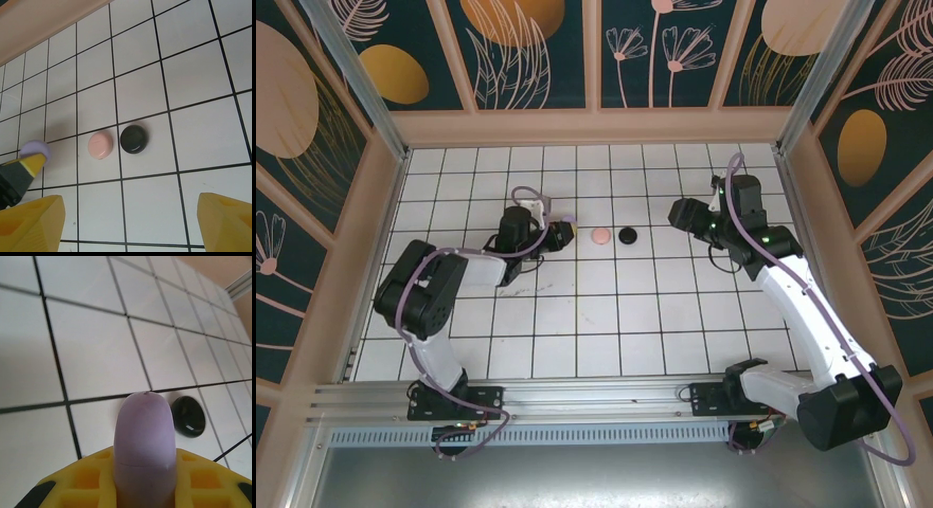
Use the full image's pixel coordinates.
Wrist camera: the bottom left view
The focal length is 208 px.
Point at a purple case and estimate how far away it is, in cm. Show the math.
Position in the image: (145, 439)
Endpoints: (113, 449), (176, 449)
Apparent size = 176 − 113 = 63 px
Physical size ≈ 2.0 cm
Distance from the camera = focal length × physical size / apparent size = 208 × 2.0 / 63 = 6.6 cm
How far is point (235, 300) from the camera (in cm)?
70.4
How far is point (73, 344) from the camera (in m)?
0.186
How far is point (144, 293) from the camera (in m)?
0.304
